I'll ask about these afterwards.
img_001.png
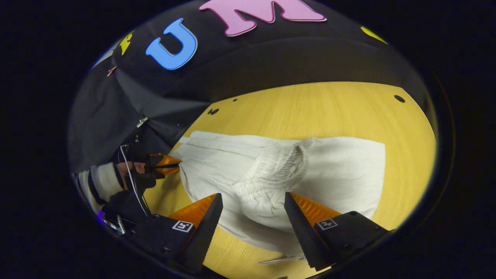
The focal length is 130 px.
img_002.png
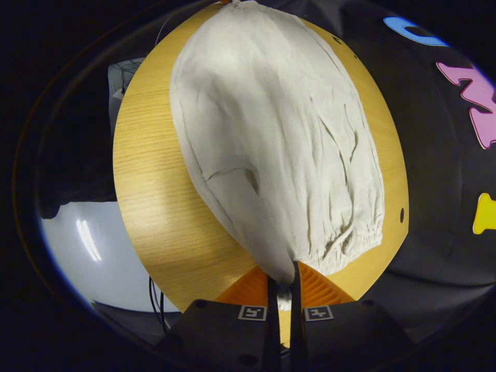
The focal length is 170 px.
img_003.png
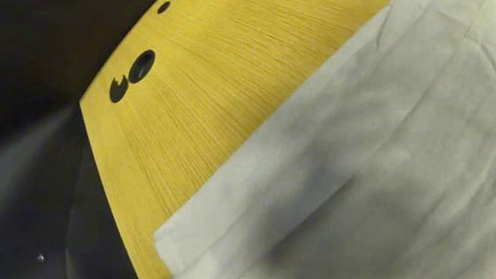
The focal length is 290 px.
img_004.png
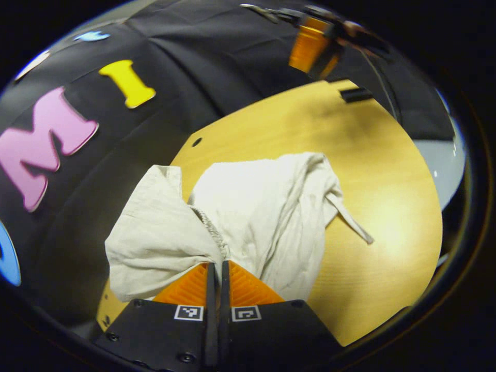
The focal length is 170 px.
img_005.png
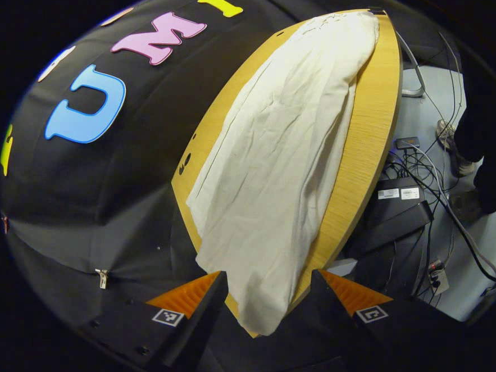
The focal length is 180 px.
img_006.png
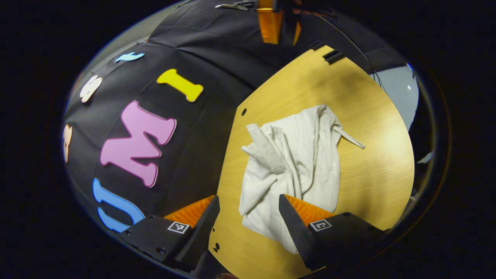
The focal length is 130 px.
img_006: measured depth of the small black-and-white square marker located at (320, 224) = 5.2 centimeters.
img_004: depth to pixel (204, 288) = 8.2 centimeters.
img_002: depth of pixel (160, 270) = 10.7 centimeters.
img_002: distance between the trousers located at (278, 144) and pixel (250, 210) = 6.9 centimeters.
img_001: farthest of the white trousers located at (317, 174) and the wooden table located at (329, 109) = The wooden table.
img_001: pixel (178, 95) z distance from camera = 65.9 centimeters.
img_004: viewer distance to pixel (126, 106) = 42.8 centimeters.
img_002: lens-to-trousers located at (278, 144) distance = 14.0 centimeters.
